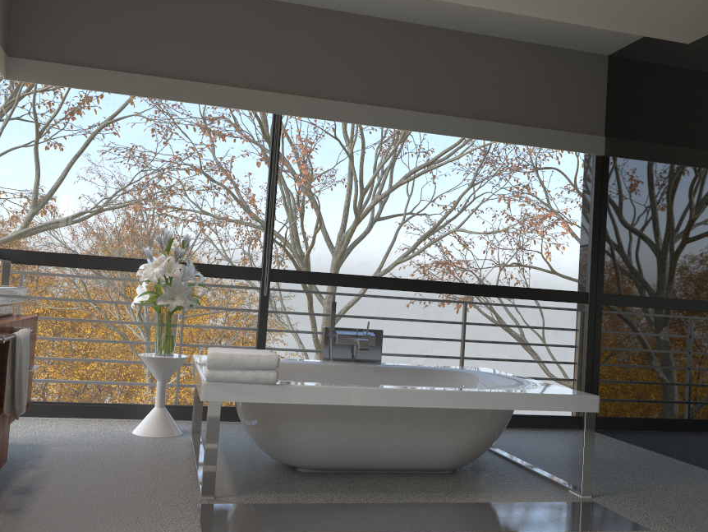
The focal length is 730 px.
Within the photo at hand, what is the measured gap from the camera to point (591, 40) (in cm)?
558

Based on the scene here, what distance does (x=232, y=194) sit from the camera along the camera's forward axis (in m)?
18.3

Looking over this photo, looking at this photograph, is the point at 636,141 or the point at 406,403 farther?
the point at 636,141

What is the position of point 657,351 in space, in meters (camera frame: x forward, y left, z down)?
(5.03, -2.09, 0.59)

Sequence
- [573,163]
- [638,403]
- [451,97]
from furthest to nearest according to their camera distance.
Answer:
1. [573,163]
2. [451,97]
3. [638,403]

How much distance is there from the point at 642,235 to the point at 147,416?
364cm

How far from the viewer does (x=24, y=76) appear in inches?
187

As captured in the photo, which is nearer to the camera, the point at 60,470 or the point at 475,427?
the point at 60,470

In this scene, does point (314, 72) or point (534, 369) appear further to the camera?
point (534, 369)

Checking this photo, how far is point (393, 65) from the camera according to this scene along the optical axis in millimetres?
5411

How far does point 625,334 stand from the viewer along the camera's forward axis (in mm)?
5389

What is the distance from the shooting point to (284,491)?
11.1 feet

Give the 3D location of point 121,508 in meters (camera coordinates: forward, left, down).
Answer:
(2.95, 0.94, 0.98)

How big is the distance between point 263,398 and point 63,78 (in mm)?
2865

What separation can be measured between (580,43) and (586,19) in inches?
41.9

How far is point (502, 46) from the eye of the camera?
564 centimetres

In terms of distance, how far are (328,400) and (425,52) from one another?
3.18 meters

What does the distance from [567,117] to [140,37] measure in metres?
3.27

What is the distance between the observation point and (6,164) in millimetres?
6875

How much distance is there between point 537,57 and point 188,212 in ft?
11.1

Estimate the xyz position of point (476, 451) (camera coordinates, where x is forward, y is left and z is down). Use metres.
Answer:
(3.86, -0.65, 0.98)

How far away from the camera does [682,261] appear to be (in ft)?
15.9

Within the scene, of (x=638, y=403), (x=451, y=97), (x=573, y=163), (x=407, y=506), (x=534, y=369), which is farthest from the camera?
(x=573, y=163)
